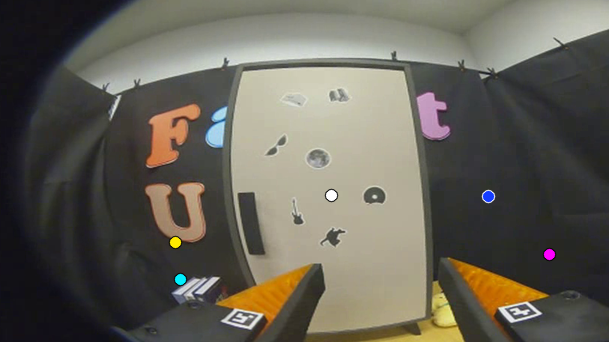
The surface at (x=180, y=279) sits 969 mm from the camera.
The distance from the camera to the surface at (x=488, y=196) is 998 mm.
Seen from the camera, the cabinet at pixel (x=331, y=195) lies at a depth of 446 mm.
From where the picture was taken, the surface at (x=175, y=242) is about 988 mm away.
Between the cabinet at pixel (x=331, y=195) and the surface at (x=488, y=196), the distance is 1044 mm.
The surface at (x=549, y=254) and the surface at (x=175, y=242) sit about 1790 mm from each other.
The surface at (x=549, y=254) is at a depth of 658 mm.
